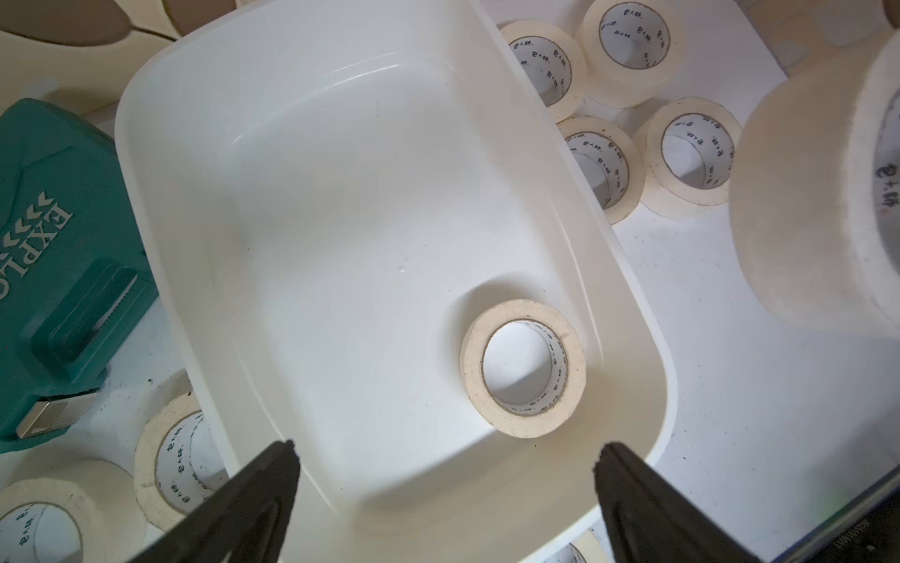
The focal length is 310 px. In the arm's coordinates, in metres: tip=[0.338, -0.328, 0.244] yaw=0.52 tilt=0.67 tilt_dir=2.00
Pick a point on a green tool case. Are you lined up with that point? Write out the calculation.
Green tool case: pixel (76, 280)
Spot straight below the gripper: (432, 382)
Error right in the image ≈ -0.306 m
Error up in the image ≈ 0.085 m
Image right, in the arm's axes = (cos(yaw), sin(yaw)) = (cos(0.52), sin(0.52)) = (0.868, 0.497)
Image up, in the arm's axes = (-sin(yaw), cos(yaw)) = (-0.497, 0.868)
Move = error right × image right + error up × image up = -0.306 × (0.868, 0.497) + 0.085 × (-0.497, 0.868) = (-0.308, -0.078) m
Target = tip + move = (0.338, -0.328) + (-0.308, -0.078) = (0.030, -0.406) m
Distance to move = √((-0.308)² + (-0.078)²) = 0.318 m
Lined up (within 0.02 m)? 0.318 ≥ 0.02, so no
